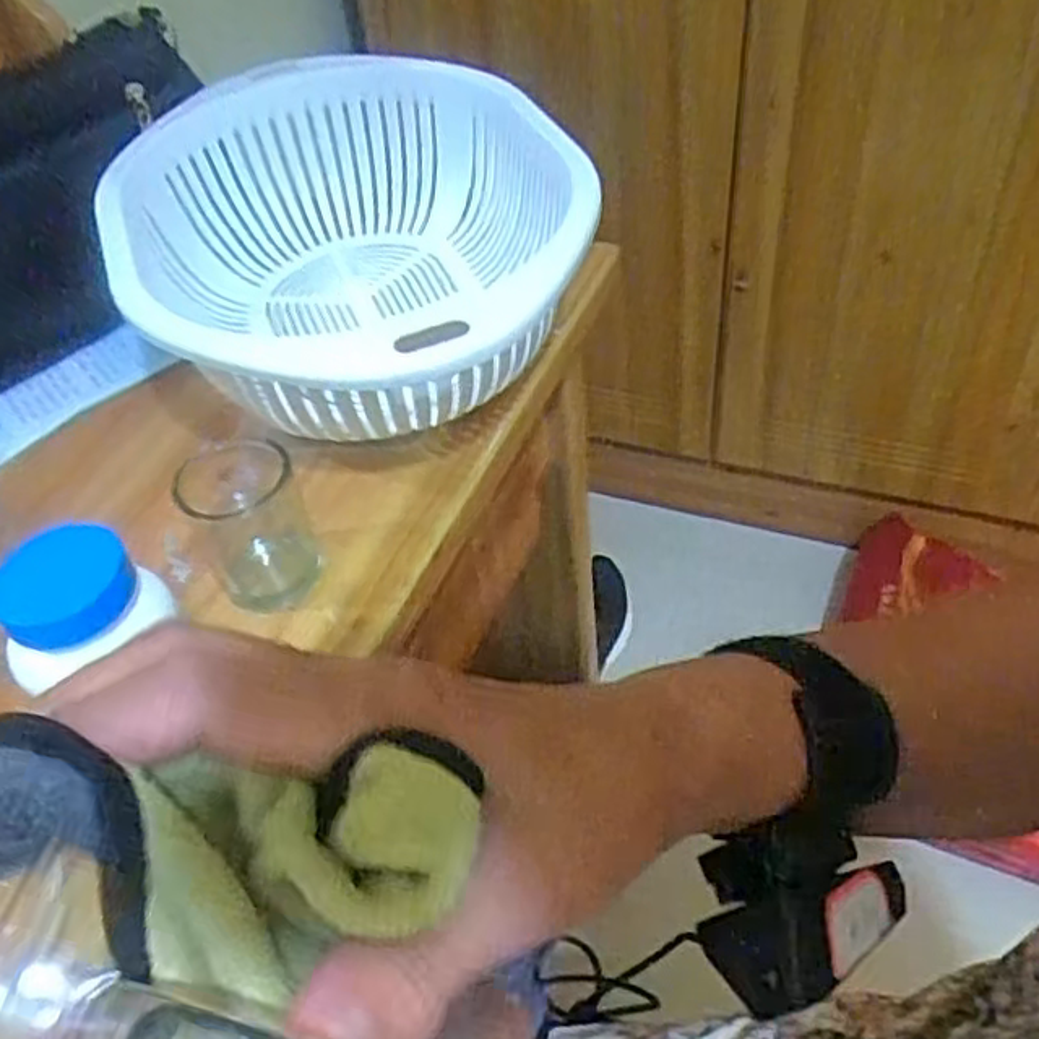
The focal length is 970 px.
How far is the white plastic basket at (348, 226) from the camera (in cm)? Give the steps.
Edge pixels: (95, 216), (601, 216)
Physical span ≈ 28.5 cm
Span in pixels = 601 − 95 = 506 px
Depth = focal length × physical span / span in pixels = 970 × 28.5 / 506 = 54.6 cm
